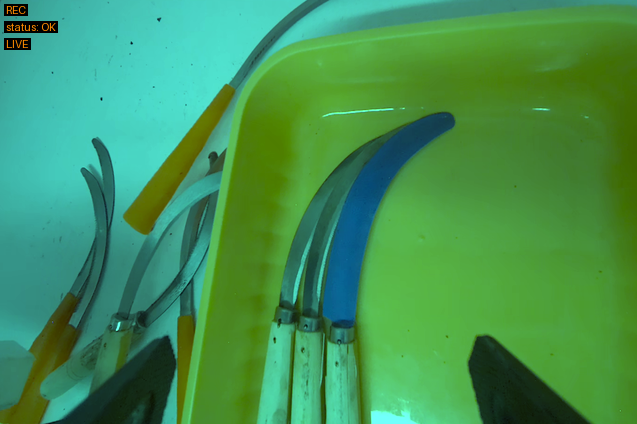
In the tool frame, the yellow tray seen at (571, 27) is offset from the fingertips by 12.2 cm right, 8.0 cm up and 11.0 cm forward.
